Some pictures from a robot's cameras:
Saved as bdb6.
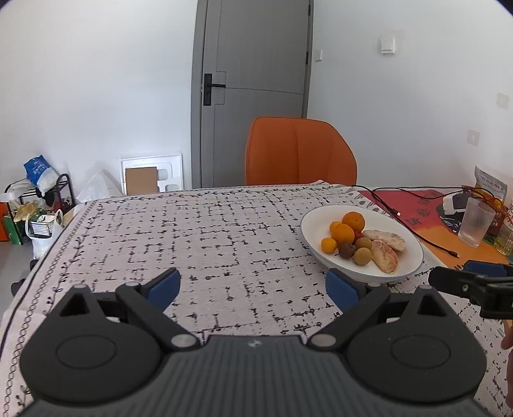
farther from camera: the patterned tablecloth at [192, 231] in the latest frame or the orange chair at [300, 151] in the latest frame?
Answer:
Of the patterned tablecloth at [192, 231] in the latest frame and the orange chair at [300, 151] in the latest frame, the one with the larger depth is the orange chair.
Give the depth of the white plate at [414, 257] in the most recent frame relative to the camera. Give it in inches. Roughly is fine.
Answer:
From the lens, the white plate at [414, 257] in the most recent frame is about 12 inches away.
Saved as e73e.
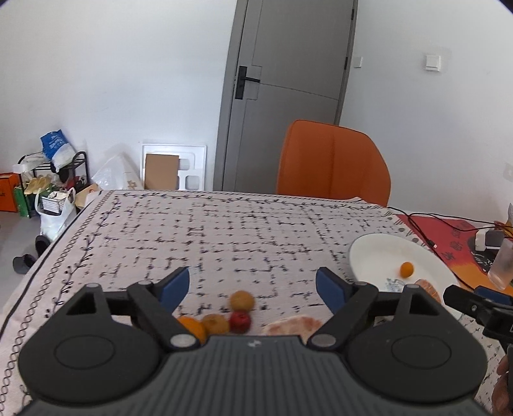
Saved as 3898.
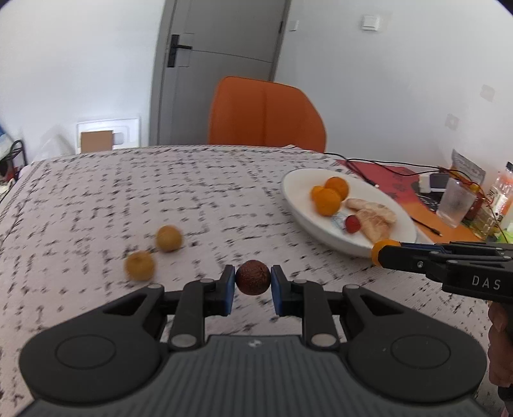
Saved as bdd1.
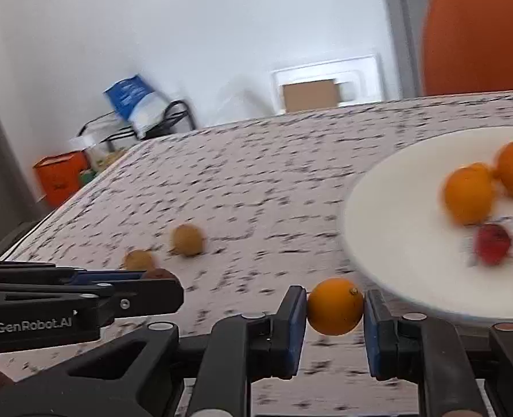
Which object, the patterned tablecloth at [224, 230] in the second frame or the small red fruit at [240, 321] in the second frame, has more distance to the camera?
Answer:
Looking at the patterned tablecloth at [224, 230] in the second frame and the small red fruit at [240, 321] in the second frame, the one further back is the patterned tablecloth.
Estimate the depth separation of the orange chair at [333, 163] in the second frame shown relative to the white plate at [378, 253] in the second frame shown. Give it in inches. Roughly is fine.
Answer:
Measured from the camera, the orange chair at [333, 163] in the second frame shown sits behind the white plate at [378, 253] in the second frame shown by 19 inches.
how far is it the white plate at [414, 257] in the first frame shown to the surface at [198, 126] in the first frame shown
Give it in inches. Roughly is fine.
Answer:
Going straight from the white plate at [414, 257] in the first frame shown to the surface at [198, 126] in the first frame shown covers 63 inches.
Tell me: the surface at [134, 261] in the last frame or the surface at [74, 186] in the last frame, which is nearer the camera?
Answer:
Of the surface at [134, 261] in the last frame and the surface at [74, 186] in the last frame, nearest the camera position is the surface at [134, 261] in the last frame.
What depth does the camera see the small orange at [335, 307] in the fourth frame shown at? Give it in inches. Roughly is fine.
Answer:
As far as I can tell, the small orange at [335, 307] in the fourth frame shown is 5 inches from the camera.
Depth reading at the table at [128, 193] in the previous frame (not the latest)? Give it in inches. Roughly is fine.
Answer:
The z-distance from the camera to the table at [128, 193] in the previous frame (not the latest) is 12 inches.
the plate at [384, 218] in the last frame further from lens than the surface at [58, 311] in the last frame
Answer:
yep
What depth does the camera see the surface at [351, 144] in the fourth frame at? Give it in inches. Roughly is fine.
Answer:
The depth of the surface at [351, 144] in the fourth frame is 17 inches.
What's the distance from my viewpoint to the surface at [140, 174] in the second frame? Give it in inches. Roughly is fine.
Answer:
The camera sees the surface at [140, 174] in the second frame at a depth of 62 inches.
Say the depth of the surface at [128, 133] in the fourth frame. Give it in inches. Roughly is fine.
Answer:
The camera is separated from the surface at [128, 133] in the fourth frame by 83 inches.
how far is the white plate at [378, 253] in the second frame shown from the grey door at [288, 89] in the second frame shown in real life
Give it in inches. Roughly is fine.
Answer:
The white plate at [378, 253] in the second frame shown lies at a distance from the grey door at [288, 89] in the second frame shown of about 59 inches.
